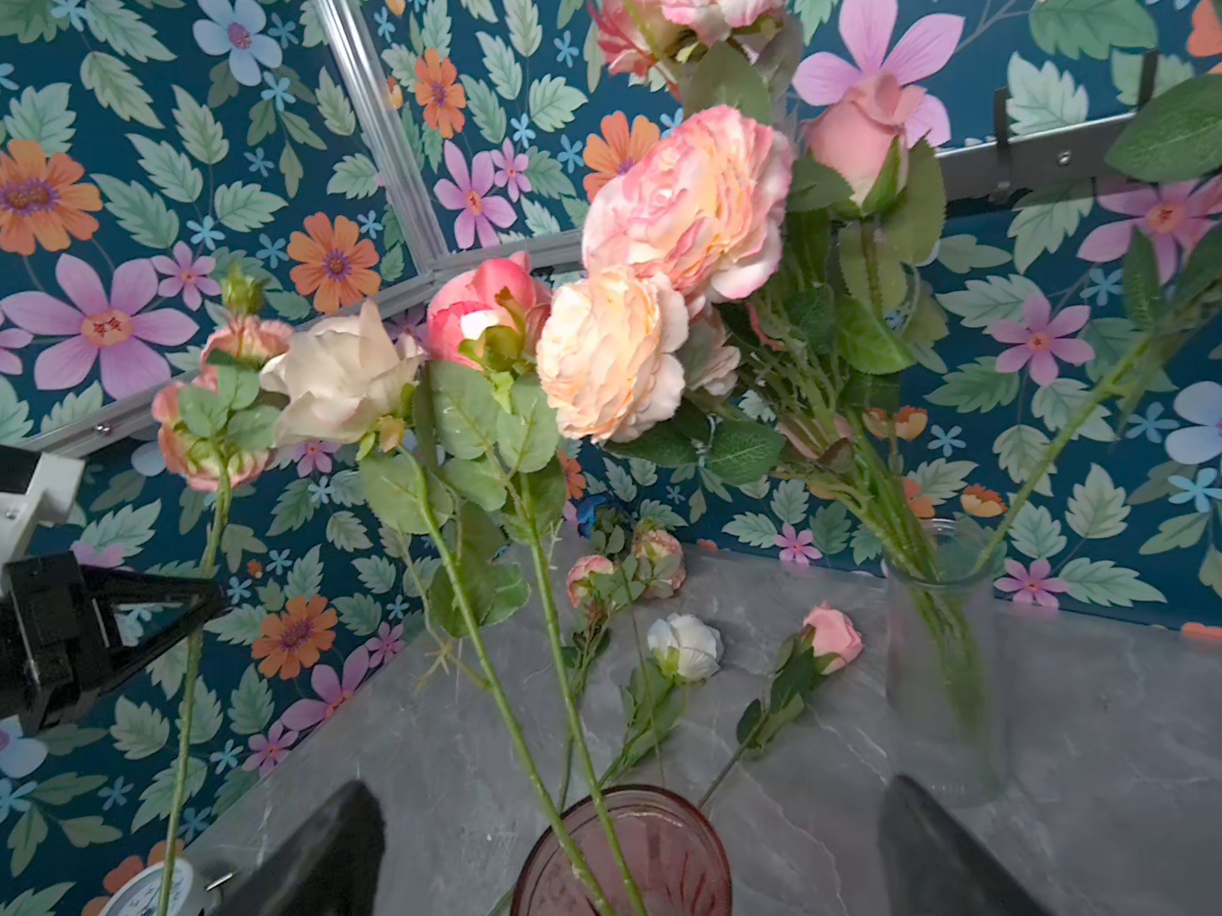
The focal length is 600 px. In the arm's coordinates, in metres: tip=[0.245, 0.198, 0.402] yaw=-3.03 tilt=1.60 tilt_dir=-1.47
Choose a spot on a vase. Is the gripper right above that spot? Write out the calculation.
Vase: at (621, 893)
Spot straight below the gripper: below the image
Gap right in the image ≈ -0.052 m
Gap up in the image ≈ 0.117 m
Image right, in the arm's axes = (cos(yaw), sin(yaw)) = (cos(-3.03), sin(-3.03)) = (-0.994, -0.111)
Image up, in the arm's axes = (-sin(yaw), cos(yaw)) = (0.111, -0.994)
Move = gap right * image right + gap up * image up = -0.052 * (-0.994, -0.111) + 0.117 * (0.111, -0.994) = (0.065, -0.111) m
Goal = tip + move = (0.245, 0.198) + (0.065, -0.111) = (0.310, 0.087) m
Distance to move = sqrt(0.065^2 + (-0.111)^2) = 0.129 m
Lined up (within 0.02 m)? 0.129 >= 0.02, so no
